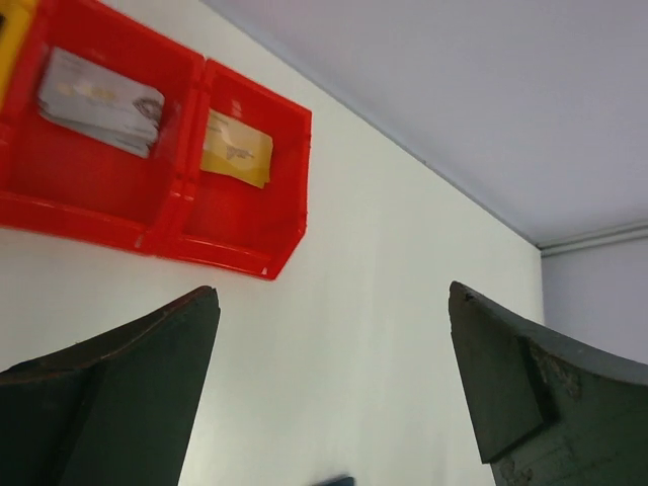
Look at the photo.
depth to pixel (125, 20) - 31.4 centimeters.
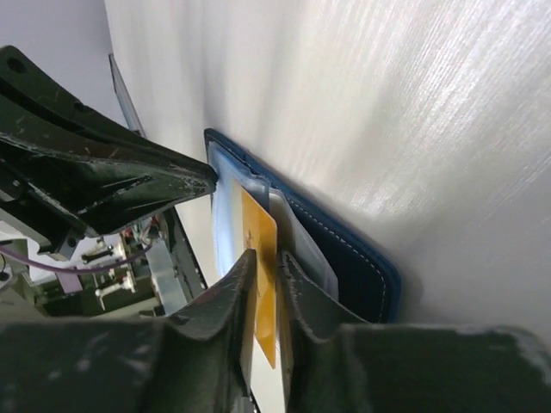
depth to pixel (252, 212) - 15.6 centimeters.
